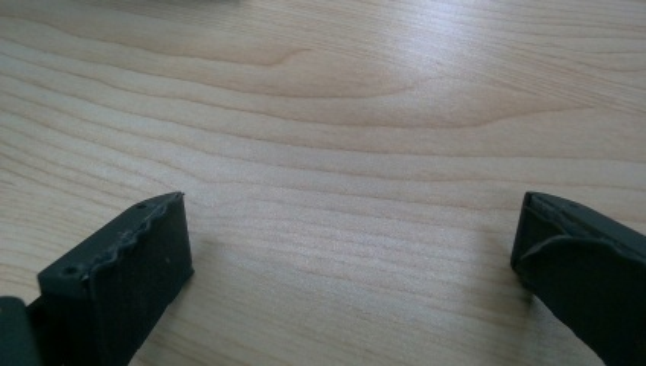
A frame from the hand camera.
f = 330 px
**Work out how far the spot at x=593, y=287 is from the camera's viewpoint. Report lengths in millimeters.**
64

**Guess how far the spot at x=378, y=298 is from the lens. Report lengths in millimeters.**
94

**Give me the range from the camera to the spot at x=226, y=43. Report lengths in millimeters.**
139

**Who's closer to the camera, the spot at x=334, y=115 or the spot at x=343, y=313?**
spot at x=343, y=313

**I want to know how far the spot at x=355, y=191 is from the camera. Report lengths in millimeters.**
109

